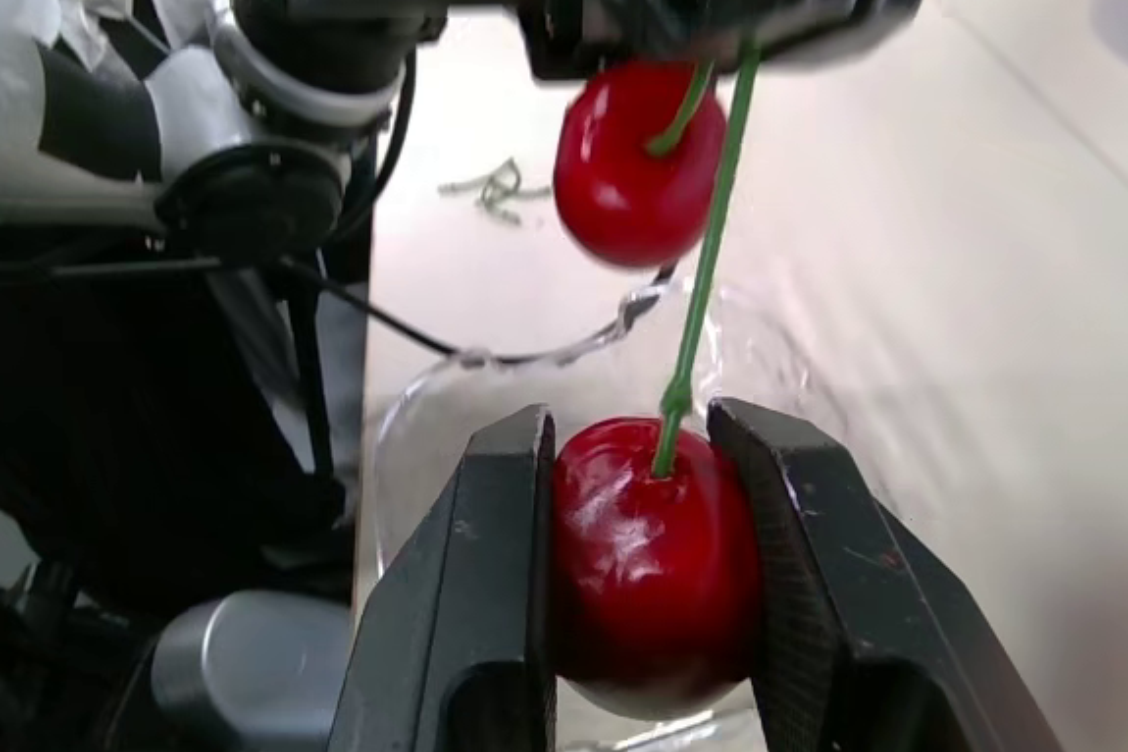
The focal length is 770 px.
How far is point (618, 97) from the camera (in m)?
0.106
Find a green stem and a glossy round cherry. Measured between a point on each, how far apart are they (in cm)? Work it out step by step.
Green stem: at (675, 401), depth: about 8.4 cm
Glossy round cherry: at (654, 554), depth: about 7.5 cm
Gap in the image plane: about 1.5 cm
Depth gap = 8.4 - 7.5 = 0.9 cm
Straight-line distance = sqrt(gap in the image plane^2 + depth gap^2) = sqrt(1.5^2 + 0.9^2) = 1.7 cm
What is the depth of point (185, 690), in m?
0.375
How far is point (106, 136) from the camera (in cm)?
26.2
